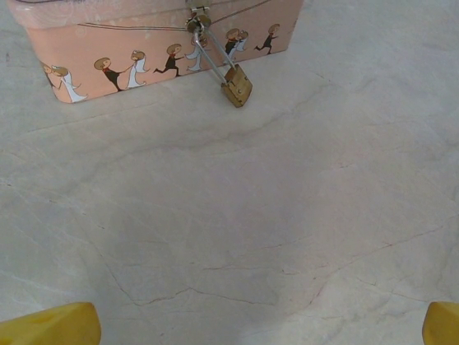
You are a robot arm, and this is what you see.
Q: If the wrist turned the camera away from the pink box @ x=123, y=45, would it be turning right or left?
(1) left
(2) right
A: 2
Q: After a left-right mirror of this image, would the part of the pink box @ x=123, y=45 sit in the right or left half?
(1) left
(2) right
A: 2
